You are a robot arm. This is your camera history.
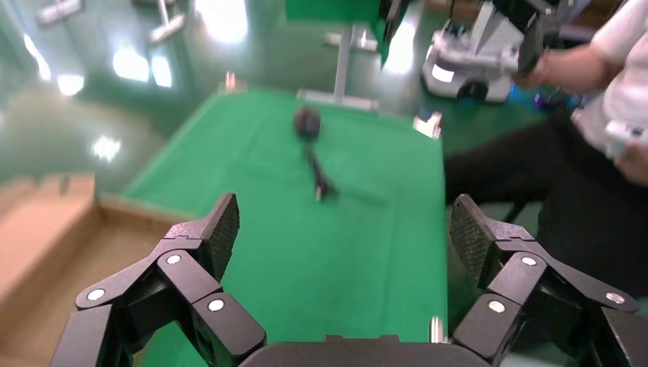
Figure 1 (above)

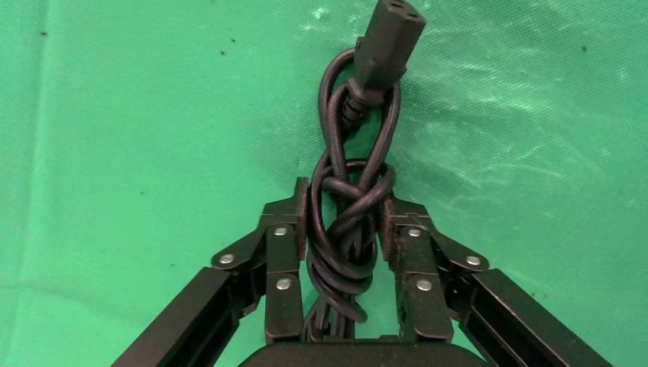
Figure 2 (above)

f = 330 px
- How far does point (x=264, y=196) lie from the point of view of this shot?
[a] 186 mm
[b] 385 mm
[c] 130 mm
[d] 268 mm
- a
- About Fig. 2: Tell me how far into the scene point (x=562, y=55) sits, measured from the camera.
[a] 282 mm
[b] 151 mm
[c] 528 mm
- b
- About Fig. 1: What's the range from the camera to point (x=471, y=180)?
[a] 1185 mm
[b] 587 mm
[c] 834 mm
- c
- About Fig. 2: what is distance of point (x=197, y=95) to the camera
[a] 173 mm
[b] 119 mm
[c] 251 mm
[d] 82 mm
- a
